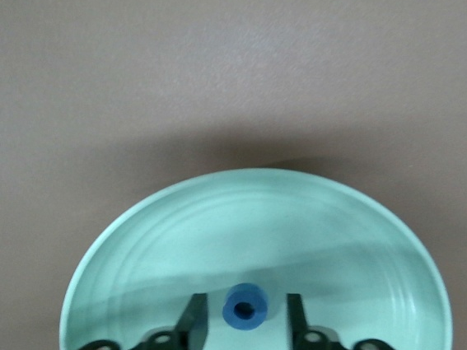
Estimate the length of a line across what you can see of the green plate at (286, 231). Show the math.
Actual span ≈ 17.2 cm
Edge pixels: (73, 276), (440, 276)
Apparent span = 440 - 73 = 367 px
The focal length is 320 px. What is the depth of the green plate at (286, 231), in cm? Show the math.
Depth = focal length · actual span / apparent span = 320 · 17.2 / 367 = 15.0 cm
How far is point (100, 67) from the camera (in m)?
0.151
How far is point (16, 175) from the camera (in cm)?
16.1
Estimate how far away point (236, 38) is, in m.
0.150
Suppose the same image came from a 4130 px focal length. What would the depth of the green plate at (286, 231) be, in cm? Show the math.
Depth = focal length · actual span / apparent span = 4130 · 17.2 / 367 = 193.6 cm
